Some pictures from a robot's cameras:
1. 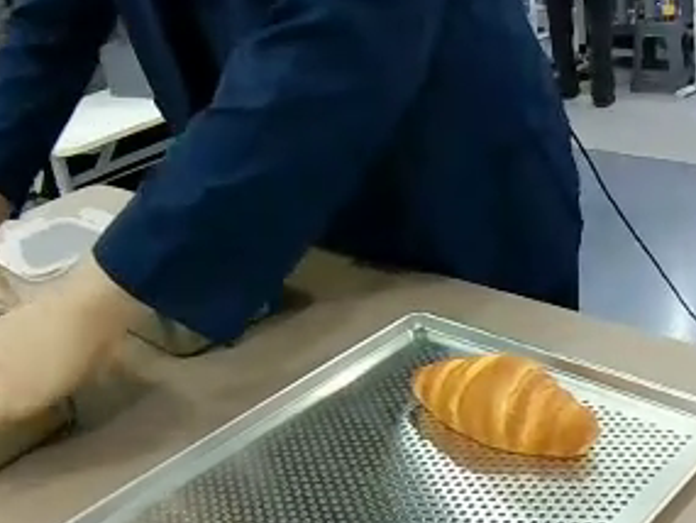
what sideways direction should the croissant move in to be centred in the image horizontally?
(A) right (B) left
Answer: (B) left
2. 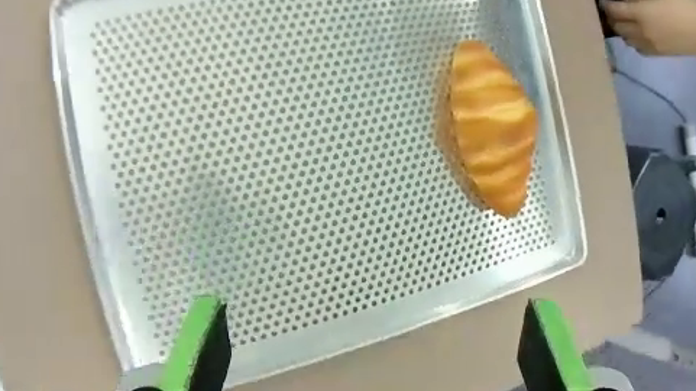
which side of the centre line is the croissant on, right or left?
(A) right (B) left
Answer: (A) right
